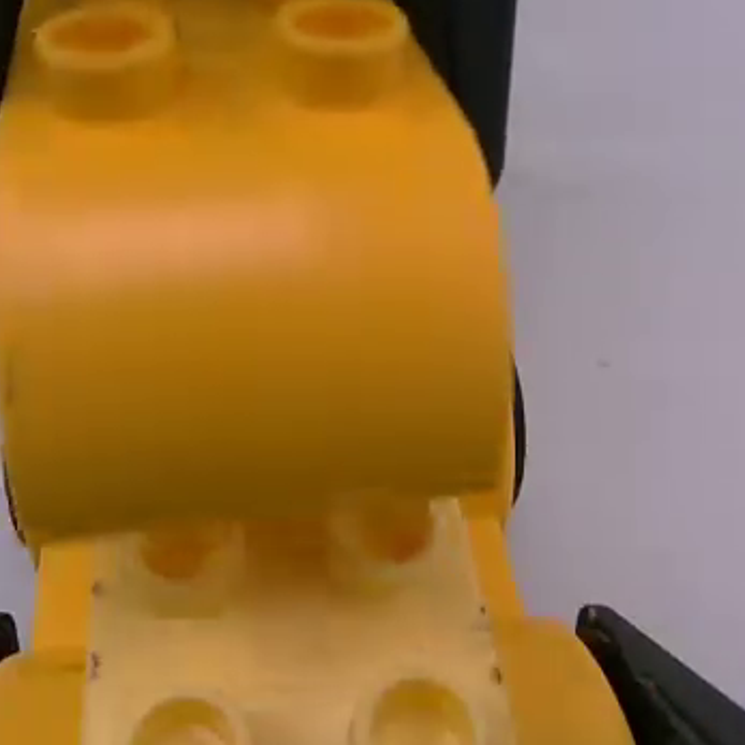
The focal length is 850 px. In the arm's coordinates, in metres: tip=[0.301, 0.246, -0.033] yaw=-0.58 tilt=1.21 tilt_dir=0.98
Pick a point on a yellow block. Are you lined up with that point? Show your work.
Yellow block: at (245, 288)
Where the gripper would land if it went straight down: (300, 660)
Gap right in the picture ≈ -0.004 m
Gap up in the picture ≈ -0.001 m
Picture right, in the arm's axes = (cos(yaw), sin(yaw)) = (cos(-0.58), sin(-0.58)) = (0.836, -0.548)
Picture up, in the arm's axes = (-sin(yaw), cos(yaw)) = (0.548, 0.836)
Move = gap right × picture right + gap up × picture up = -0.004 × (0.836, -0.548) + (-0.001) × (0.548, 0.836) = (-0.004, 0.001) m
Target = tip + move = (0.301, 0.246) + (-0.004, 0.001) = (0.297, 0.247) m
Length of the move = √((-0.004)² + 0.001²) = 0.004 m
Lined up (within 0.02 m)? 0.004 < 0.02, so yes
